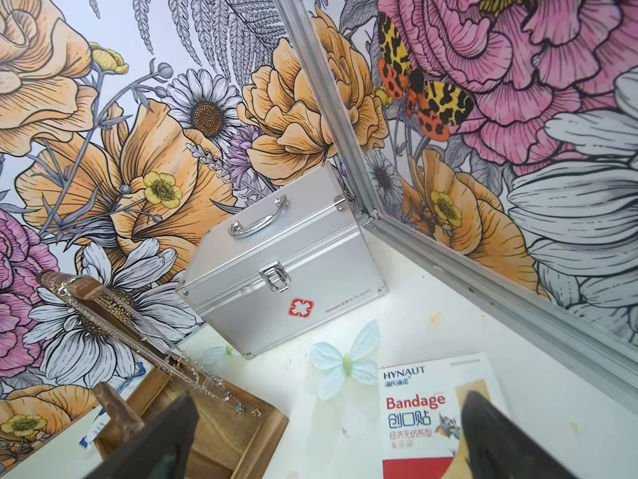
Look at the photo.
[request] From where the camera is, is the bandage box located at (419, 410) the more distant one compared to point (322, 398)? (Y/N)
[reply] N
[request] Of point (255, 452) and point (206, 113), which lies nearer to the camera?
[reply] point (255, 452)
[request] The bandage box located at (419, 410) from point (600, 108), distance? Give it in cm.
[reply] 25.1
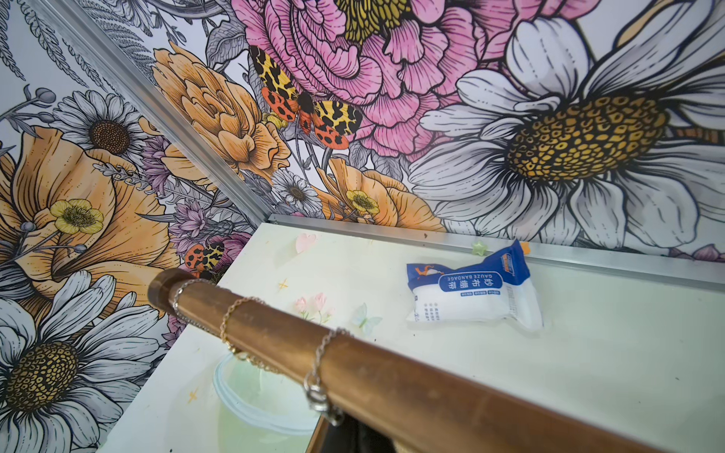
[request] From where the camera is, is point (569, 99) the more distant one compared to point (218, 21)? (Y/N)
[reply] N
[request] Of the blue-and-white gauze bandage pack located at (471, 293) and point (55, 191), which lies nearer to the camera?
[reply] blue-and-white gauze bandage pack located at (471, 293)
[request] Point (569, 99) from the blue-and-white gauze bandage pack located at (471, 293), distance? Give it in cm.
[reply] 18.4
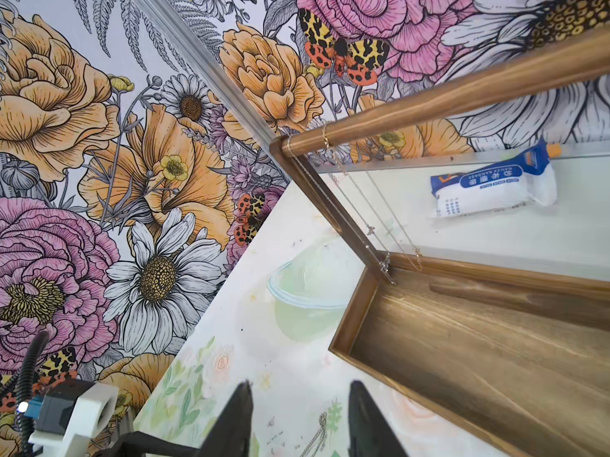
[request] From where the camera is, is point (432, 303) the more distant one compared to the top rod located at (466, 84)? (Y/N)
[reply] Y
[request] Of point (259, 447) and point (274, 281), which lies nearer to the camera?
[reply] point (259, 447)
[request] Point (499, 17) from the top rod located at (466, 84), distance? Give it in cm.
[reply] 25.5
